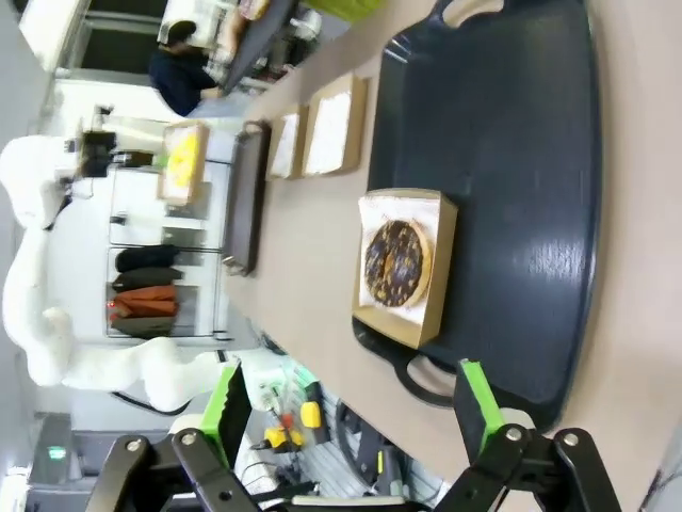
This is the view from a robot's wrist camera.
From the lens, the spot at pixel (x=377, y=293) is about 42.1 centimeters away.
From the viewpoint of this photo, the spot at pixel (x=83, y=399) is 368.3 centimeters away.
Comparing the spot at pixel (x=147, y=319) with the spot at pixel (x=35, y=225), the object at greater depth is the spot at pixel (x=147, y=319).
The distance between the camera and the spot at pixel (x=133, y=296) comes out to 369.1 centimeters.
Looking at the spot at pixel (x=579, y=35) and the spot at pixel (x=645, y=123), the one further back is the spot at pixel (x=579, y=35).
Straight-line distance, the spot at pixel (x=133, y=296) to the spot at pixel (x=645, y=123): 427.0 centimeters.
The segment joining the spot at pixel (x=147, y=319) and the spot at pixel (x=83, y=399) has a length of 139.5 centimeters.
